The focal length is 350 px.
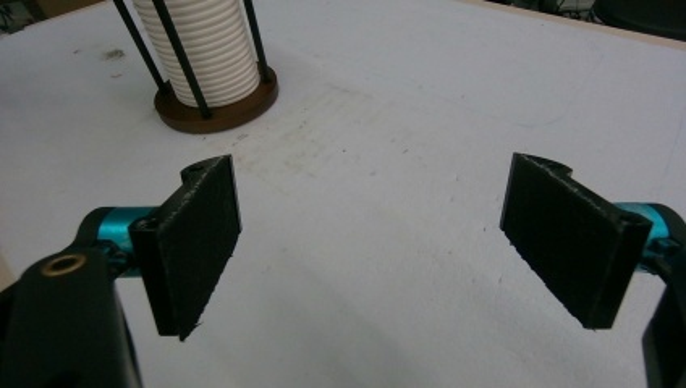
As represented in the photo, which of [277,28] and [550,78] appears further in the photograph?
[277,28]

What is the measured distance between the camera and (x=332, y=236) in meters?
0.208

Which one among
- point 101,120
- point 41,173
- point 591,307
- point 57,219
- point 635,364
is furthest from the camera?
point 101,120

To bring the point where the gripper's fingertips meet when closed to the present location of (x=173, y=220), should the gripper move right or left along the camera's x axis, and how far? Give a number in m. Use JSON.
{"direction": "left", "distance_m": 0.044}

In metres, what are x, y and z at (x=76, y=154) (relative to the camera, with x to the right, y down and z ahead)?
(-0.210, -0.031, 0.276)

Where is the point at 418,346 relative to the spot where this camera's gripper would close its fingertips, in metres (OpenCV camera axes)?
(0.026, 0.065, 0.051)

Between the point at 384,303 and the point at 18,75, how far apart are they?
452 millimetres

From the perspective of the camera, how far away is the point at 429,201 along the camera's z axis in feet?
0.729

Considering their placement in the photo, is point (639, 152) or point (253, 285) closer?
point (253, 285)

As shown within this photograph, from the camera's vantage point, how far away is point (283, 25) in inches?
16.51

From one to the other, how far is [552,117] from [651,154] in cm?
6.7

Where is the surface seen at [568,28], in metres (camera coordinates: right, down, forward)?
(0.241, -0.177, 0.373)

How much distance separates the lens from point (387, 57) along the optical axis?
35.0 cm

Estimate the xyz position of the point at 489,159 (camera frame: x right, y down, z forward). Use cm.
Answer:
(10.2, -2.4, 24.4)

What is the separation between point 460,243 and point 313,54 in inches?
10.16

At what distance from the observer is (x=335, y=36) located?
391 millimetres

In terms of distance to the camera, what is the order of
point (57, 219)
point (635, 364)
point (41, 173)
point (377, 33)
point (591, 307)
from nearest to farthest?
point (591, 307), point (635, 364), point (57, 219), point (41, 173), point (377, 33)

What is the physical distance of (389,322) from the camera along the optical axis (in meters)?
0.172

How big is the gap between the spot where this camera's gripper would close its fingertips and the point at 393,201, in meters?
0.114

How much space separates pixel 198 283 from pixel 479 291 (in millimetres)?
146

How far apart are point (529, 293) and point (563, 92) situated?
200 millimetres

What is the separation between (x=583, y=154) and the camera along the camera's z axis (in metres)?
0.243

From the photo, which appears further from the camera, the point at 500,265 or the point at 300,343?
the point at 500,265

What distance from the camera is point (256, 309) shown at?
18.0cm

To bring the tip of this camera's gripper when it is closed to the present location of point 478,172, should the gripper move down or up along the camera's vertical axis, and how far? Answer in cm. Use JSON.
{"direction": "up", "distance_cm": 2.1}

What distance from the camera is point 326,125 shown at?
0.923 ft

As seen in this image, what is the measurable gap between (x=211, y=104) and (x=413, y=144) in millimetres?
163
